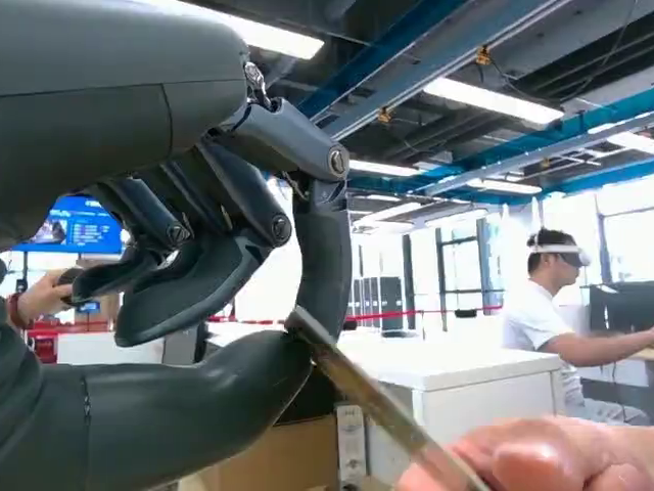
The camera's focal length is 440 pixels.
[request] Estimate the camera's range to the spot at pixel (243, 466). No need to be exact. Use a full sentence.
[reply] As far as I can tell, the spot at pixel (243, 466) is 727 millimeters from the camera.
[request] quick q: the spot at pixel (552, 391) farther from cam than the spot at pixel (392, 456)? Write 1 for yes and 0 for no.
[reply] 0
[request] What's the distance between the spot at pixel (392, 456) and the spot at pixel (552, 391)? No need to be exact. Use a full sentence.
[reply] The Euclidean distance from the spot at pixel (392, 456) to the spot at pixel (552, 391) measures 365 millimeters.
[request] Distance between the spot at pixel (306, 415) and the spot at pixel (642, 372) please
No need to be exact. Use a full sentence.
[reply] The spot at pixel (306, 415) and the spot at pixel (642, 372) sit about 2146 millimeters from each other.
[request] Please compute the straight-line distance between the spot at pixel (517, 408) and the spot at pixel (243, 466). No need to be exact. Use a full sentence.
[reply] The straight-line distance between the spot at pixel (517, 408) and the spot at pixel (243, 466) is 462 millimeters.
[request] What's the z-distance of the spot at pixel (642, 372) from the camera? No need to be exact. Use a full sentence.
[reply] The camera sees the spot at pixel (642, 372) at a depth of 2187 millimeters.
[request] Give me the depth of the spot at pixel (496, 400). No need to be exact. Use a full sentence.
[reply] From the viewpoint of this photo, the spot at pixel (496, 400) is 488 millimeters away.
